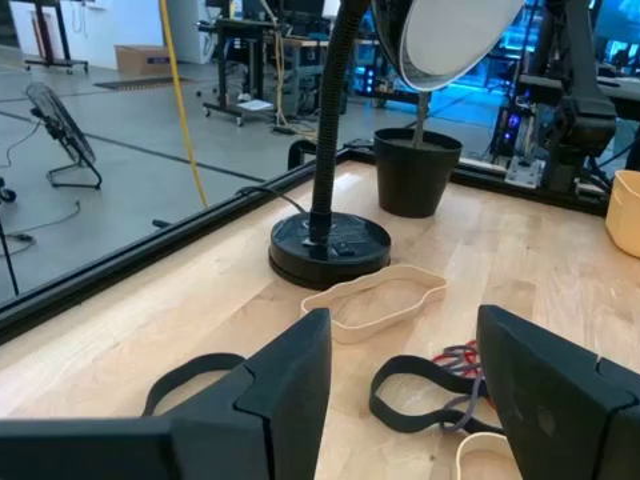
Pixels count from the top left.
- What depth does the camera see pixel (574,436) at? In millimeters, please. Digits only.
= 63
- Report the depth value at pixel (614,335). In millimeters, please. Digits only.
= 364
- I'd like the distance from the camera to pixel (279,400). In millimeters, please. Digits only.
= 63
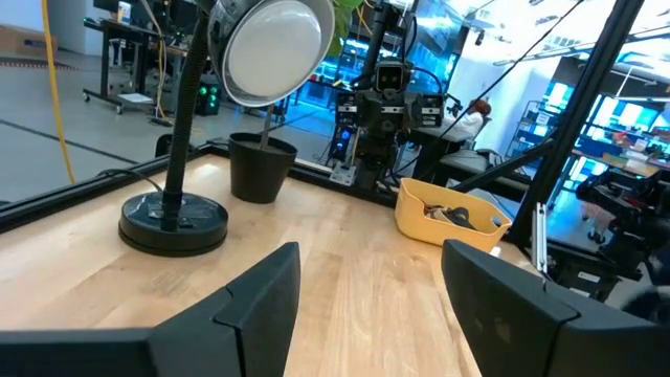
- What depth does the camera see pixel (109,59) at? In millimeters, please. Digits only.
= 4148
- Report the depth value at pixel (269,309). In millimeters, please. Digits only.
= 73
- I'd like the distance from the camera to pixel (178,276). In millimeters, please. Digits only.
= 357
